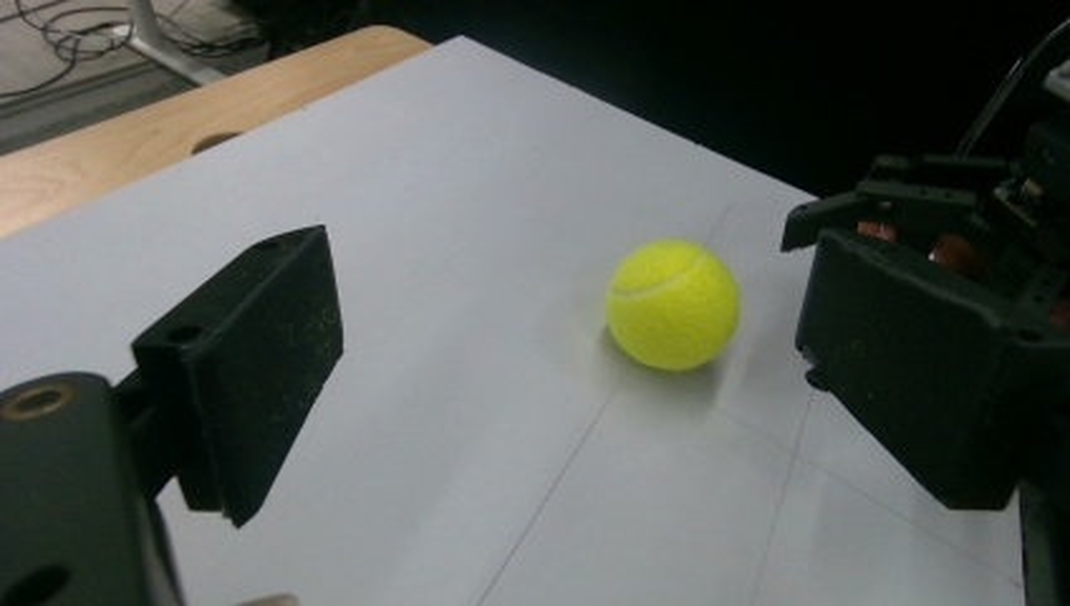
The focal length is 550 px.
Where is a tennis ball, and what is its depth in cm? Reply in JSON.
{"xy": [675, 289], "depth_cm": 25.4}
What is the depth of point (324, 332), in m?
0.093
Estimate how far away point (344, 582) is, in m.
0.201
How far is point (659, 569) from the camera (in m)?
0.225
